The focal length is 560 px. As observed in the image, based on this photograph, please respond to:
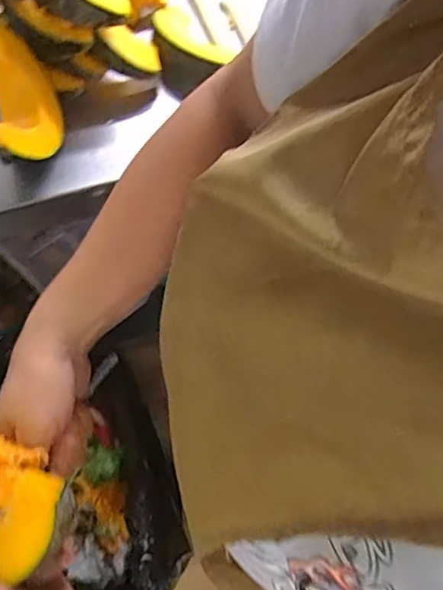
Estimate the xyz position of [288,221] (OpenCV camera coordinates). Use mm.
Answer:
(24, -28, 231)

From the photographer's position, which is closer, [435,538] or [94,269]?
[435,538]

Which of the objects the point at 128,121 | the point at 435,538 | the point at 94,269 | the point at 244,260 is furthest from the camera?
the point at 128,121

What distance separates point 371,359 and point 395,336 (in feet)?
0.04

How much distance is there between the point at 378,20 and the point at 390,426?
6.14 inches

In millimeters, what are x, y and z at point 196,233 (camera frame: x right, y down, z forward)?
(-15, -32, 300)

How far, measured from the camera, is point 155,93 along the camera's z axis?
58.8 centimetres

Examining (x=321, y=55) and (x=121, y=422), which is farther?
(x=121, y=422)

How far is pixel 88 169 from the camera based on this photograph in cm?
53.1

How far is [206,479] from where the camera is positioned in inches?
9.51

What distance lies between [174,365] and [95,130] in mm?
352

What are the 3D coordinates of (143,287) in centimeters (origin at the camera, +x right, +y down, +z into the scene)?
(-5.5, -0.4, 37.8)

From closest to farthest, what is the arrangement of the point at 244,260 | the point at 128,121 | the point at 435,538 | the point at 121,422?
the point at 435,538 → the point at 244,260 → the point at 128,121 → the point at 121,422

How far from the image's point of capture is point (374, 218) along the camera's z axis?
0.20 metres

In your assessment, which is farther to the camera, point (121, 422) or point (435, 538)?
point (121, 422)

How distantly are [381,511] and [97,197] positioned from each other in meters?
0.42

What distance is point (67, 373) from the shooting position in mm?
351

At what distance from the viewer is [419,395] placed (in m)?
0.20

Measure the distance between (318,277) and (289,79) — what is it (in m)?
0.11

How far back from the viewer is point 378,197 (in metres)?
0.20

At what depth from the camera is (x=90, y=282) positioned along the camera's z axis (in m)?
0.36

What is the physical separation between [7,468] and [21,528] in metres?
0.03

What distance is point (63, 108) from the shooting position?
0.55 m
